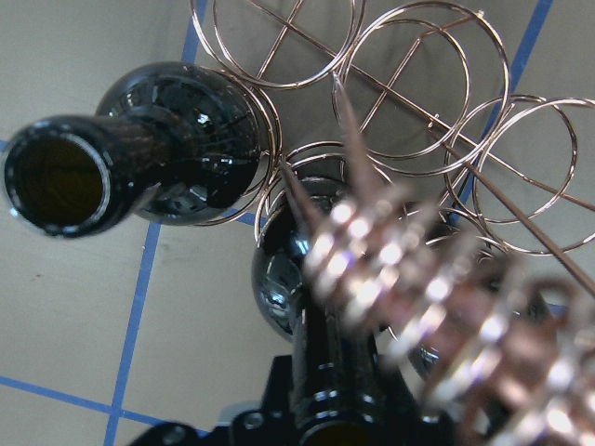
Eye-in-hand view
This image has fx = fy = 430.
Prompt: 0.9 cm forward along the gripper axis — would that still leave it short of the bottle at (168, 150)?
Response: yes

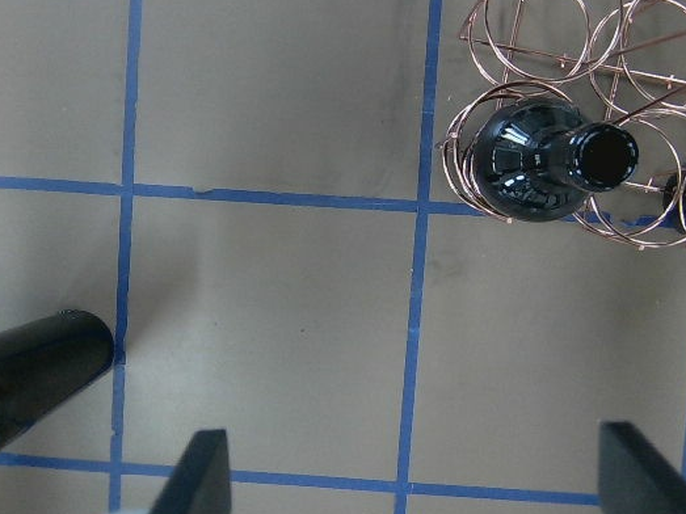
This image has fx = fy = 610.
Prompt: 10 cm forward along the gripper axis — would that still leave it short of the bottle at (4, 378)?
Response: yes

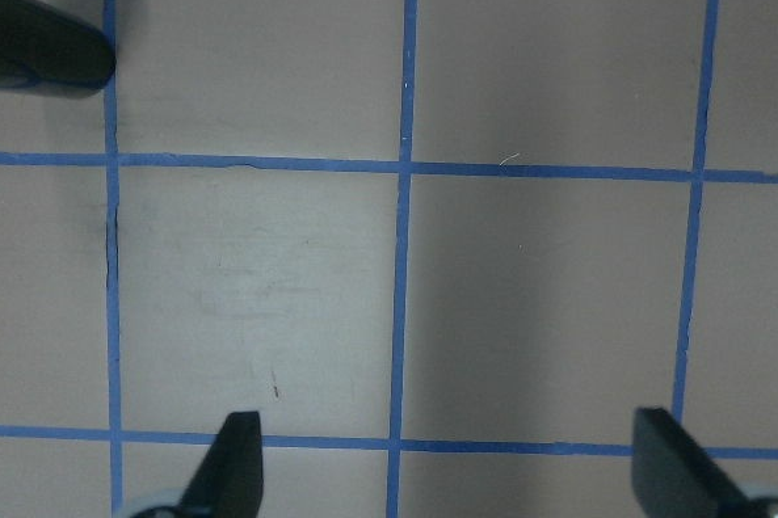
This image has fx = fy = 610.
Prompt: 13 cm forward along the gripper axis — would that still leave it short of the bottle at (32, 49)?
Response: yes

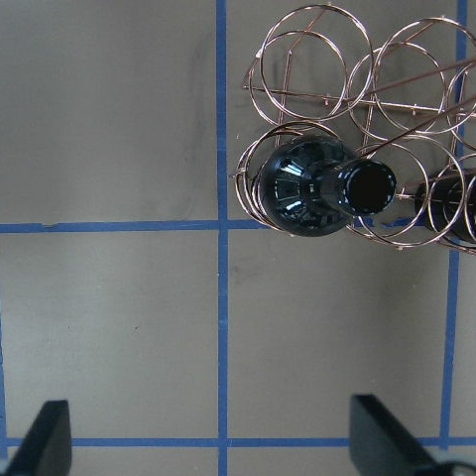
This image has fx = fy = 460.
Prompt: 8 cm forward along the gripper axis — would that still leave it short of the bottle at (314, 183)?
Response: yes

